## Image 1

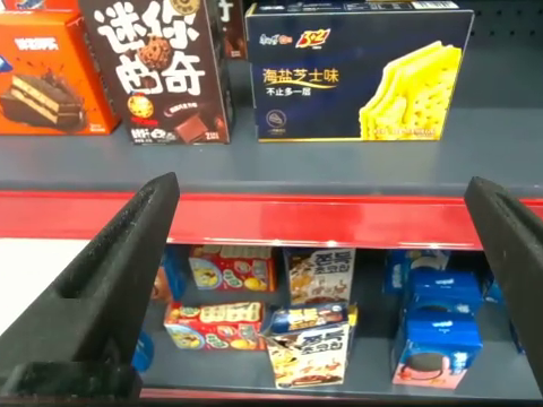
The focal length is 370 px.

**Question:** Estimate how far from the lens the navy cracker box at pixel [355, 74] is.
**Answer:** About 0.285 m.

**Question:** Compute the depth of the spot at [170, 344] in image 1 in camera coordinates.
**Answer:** The spot at [170, 344] in image 1 sits about 0.605 m away.

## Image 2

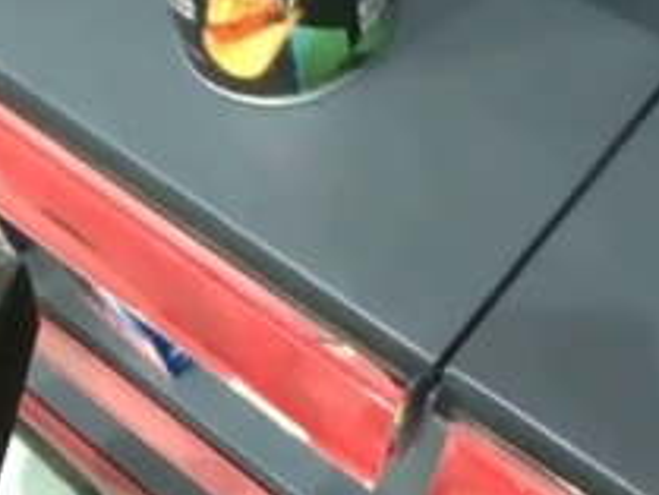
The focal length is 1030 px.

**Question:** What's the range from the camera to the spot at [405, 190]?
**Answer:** The depth is 0.300 m.

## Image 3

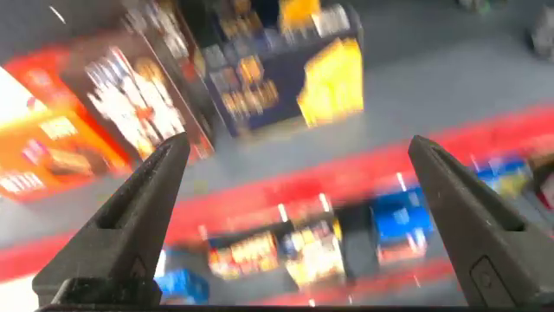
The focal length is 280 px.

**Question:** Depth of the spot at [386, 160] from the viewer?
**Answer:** Estimated at 0.302 m.

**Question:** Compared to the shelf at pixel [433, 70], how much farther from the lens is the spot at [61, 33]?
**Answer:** Around 0.060 m, I think.

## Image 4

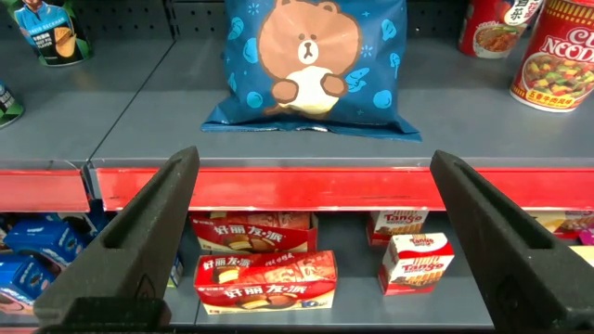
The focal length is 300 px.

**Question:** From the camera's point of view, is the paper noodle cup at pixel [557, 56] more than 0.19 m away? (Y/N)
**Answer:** Y

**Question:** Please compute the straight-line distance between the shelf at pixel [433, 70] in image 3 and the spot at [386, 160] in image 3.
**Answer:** roughly 0.151 m

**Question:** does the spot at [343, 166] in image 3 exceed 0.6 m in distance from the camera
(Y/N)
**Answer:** N

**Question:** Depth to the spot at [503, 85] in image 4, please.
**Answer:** 0.371 m from the camera.

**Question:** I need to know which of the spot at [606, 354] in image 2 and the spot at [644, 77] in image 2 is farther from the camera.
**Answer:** Looks like the spot at [644, 77] in image 2.

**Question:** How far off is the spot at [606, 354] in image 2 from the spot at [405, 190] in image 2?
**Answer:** It's about 0.074 m.

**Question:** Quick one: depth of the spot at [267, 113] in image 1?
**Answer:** 0.309 m, roughly.

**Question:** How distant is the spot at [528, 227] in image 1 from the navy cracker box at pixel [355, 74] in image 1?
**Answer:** Straight line: 0.219 m.

